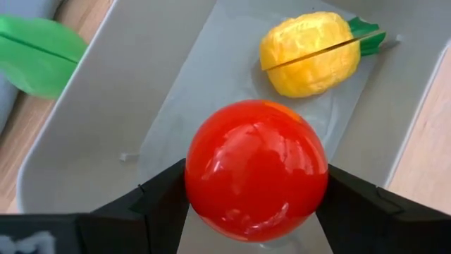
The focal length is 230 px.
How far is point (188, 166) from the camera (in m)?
0.085
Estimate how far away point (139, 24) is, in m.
0.109
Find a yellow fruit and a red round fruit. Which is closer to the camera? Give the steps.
Yellow fruit: at (311, 32), depth: about 12.4 cm
Red round fruit: at (256, 172), depth: about 7.6 cm
Compare the depths: 7.6 < 12.4
Closer: red round fruit
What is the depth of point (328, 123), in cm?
16.0
